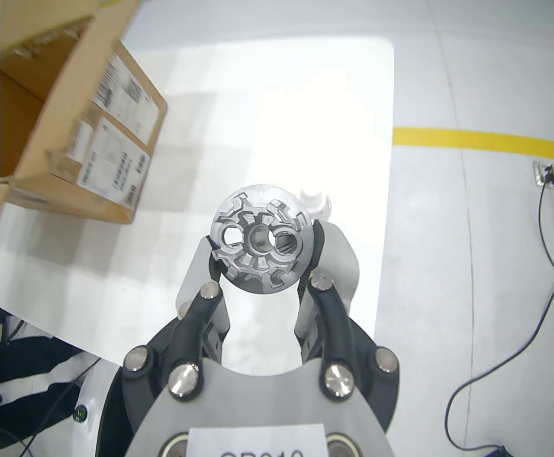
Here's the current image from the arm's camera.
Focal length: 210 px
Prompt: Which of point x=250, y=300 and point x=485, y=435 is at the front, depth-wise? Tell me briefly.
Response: Point x=250, y=300 is in front.

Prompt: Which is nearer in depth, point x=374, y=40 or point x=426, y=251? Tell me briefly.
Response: Point x=374, y=40 is closer to the camera.

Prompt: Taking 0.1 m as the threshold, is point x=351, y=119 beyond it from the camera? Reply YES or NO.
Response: YES.

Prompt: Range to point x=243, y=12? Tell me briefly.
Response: I'd say 1.380 m.

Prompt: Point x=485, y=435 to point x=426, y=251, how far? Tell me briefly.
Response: Somewhere around 0.648 m.

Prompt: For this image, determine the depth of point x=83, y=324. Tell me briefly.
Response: It's about 0.317 m away.

